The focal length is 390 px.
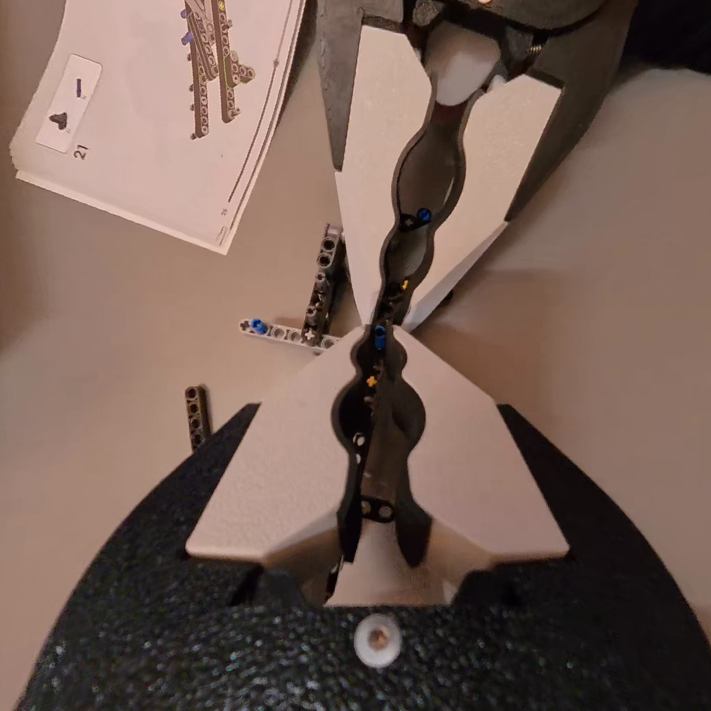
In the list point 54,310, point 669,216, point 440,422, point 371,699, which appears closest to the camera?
point 371,699

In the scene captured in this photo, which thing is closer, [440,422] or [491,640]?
[491,640]

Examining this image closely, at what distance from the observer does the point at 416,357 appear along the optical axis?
114 mm

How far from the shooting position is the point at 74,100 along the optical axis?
235 mm

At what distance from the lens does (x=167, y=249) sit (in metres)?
0.225

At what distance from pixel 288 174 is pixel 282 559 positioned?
0.686ft

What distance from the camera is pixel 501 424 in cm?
8.8

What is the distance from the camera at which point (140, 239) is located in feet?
0.742

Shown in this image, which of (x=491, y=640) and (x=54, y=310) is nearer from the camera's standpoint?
(x=491, y=640)

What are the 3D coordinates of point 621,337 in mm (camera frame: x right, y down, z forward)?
(143, -9, 200)

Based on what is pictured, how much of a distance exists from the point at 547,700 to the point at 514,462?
42mm

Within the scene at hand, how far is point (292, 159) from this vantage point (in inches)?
8.81

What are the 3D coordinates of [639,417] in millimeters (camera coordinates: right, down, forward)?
(151, 33, 196)

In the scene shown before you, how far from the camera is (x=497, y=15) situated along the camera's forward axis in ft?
0.373

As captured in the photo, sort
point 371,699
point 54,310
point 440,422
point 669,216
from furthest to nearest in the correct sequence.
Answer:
point 54,310
point 669,216
point 440,422
point 371,699

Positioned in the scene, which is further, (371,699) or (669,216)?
(669,216)

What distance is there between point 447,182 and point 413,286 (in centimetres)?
9.3

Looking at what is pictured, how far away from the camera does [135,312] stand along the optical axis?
8.77 inches

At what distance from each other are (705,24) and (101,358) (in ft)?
1.136

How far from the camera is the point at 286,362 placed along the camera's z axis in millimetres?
214

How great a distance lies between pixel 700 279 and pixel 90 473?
344mm

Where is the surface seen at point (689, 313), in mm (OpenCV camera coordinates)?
(180, -22, 199)

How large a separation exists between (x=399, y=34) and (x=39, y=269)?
22.0 centimetres
